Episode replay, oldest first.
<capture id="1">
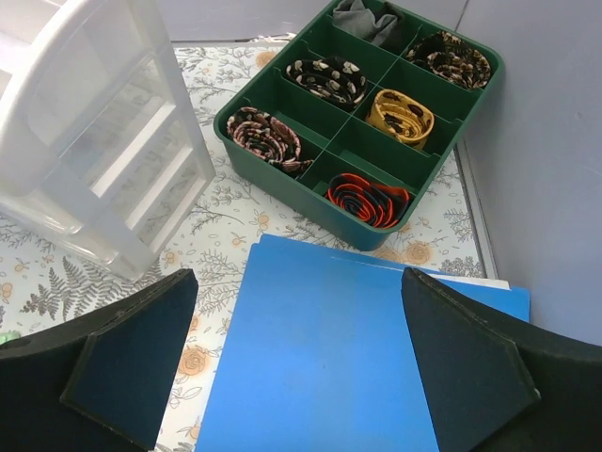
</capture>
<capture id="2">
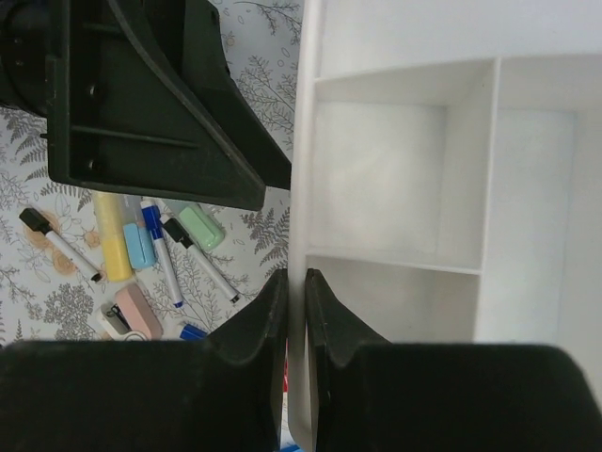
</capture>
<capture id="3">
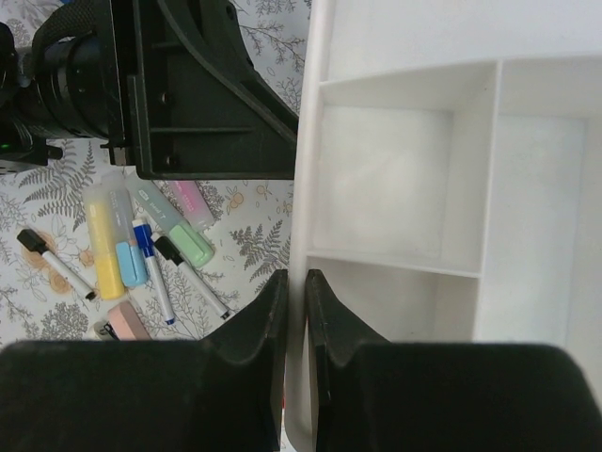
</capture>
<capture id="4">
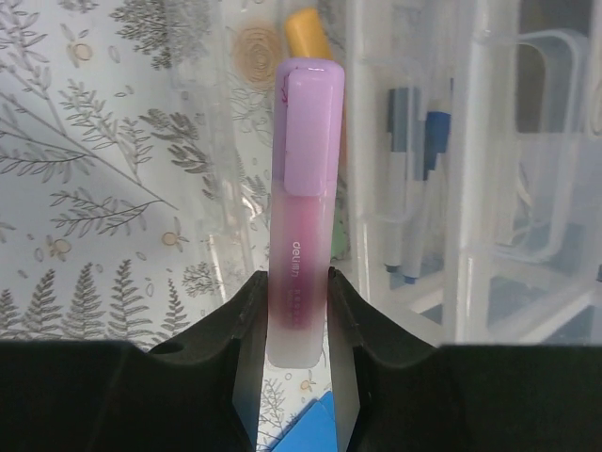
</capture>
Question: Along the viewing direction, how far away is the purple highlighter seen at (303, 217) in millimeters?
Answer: 129

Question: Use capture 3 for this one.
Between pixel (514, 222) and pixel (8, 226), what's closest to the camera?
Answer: pixel (514, 222)

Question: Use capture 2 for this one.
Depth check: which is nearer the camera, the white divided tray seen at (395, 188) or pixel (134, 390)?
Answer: pixel (134, 390)

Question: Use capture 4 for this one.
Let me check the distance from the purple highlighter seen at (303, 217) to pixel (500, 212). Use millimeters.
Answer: 93

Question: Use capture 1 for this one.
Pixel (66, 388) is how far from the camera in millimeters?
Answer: 68

